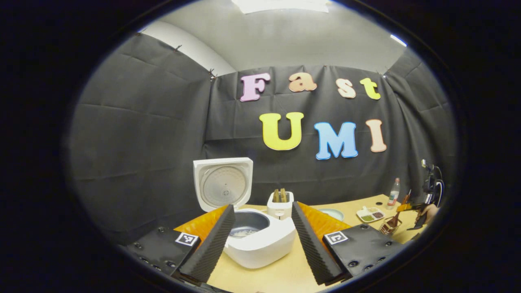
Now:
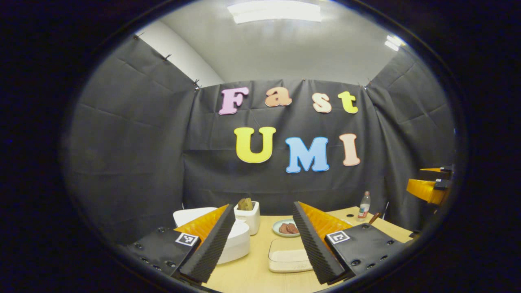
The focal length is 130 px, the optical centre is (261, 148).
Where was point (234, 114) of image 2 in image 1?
[257, 100]
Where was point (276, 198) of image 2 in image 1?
[307, 187]
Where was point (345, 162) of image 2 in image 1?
[372, 149]
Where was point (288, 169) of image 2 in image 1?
[318, 156]
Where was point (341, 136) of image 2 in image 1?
[367, 122]
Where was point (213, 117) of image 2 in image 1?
[235, 104]
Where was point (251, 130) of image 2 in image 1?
[278, 116]
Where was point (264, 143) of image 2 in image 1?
[293, 129]
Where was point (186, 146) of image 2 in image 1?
[208, 136]
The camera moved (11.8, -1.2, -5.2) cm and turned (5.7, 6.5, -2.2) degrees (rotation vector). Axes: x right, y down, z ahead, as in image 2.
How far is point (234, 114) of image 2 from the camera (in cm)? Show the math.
Match in image 1: (257, 100)
Lens distortion: too large to triangulate
Estimated depth ≈ 121.2 cm
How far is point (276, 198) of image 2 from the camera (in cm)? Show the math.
Match in image 1: (307, 187)
Lens distortion: too large to triangulate
Estimated depth ≈ 101.2 cm
